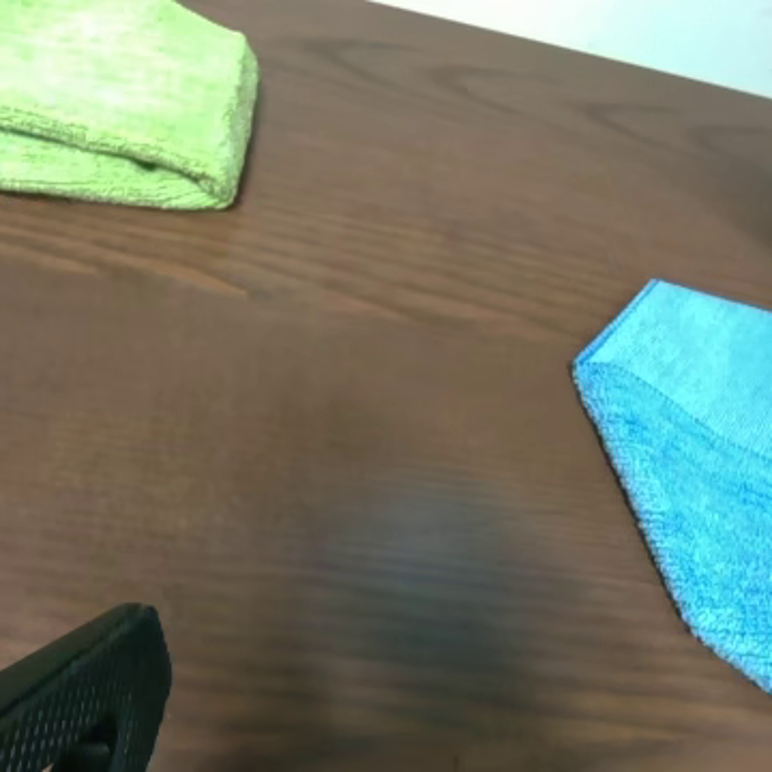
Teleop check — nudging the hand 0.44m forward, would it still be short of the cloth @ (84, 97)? no
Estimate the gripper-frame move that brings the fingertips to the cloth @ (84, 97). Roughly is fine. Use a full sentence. Using the gripper's own axes, the move from the fingertips to the cloth @ (84, 97) is 0.17m to the left, 0.05m up and 0.27m forward.
